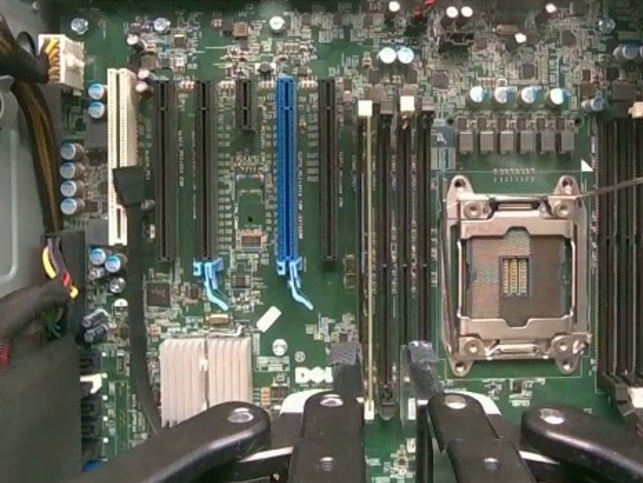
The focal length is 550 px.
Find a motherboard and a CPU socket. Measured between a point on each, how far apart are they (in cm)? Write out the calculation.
Motherboard: pixel (315, 174), depth ~ 27.8 cm
CPU socket: pixel (513, 249), depth ~ 27.8 cm
Gap in the image plane ~ 10.9 cm
Depth gap = 27.8 - 27.8 = 0.0 cm
Total distance = sqrt(gap in the image plane**2 + depth gap**2) = sqrt(10.9**2 + 0.0**2) = 10.9 cm
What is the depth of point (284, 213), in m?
0.271
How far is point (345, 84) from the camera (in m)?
0.278
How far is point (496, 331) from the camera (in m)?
0.275
